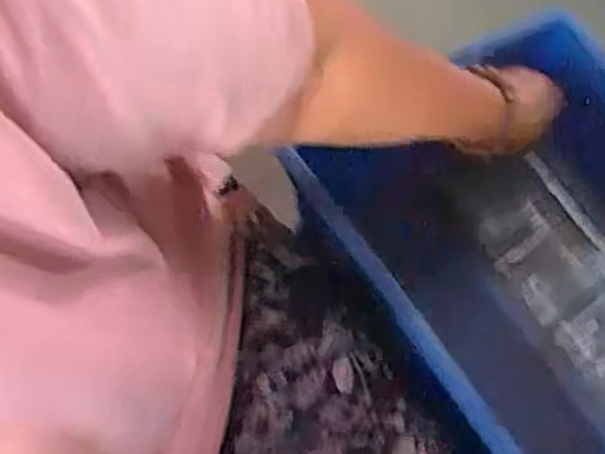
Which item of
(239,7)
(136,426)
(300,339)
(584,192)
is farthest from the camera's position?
(584,192)

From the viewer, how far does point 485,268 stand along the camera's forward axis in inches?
24.21

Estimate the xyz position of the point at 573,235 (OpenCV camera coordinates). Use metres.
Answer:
(0.260, 0.008, 0.600)

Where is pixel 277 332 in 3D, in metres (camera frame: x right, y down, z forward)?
(-0.011, 0.069, 0.455)

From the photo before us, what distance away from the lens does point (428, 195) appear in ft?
2.051

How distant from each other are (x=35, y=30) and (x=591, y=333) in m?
0.529

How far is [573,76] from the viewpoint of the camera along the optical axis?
0.567 m

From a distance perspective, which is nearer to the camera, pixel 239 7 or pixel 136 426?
pixel 239 7

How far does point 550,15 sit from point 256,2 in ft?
1.244

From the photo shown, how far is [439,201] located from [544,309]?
14.2cm

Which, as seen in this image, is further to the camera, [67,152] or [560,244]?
[560,244]

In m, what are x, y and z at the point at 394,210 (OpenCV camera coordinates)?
(0.091, -0.016, 0.629)

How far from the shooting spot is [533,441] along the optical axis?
0.549 meters

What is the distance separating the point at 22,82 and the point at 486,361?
48.5cm

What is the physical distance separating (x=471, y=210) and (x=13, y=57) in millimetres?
485

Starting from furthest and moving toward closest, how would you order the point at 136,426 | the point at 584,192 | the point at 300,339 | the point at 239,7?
1. the point at 584,192
2. the point at 300,339
3. the point at 136,426
4. the point at 239,7

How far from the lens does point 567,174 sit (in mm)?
598

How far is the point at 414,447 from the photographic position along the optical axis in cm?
41.1

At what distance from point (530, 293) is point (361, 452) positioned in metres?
0.277

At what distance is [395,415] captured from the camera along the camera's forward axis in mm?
426

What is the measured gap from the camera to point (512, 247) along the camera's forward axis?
61.3 centimetres

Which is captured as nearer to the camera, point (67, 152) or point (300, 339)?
point (67, 152)

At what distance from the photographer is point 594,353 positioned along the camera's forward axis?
22.47 inches
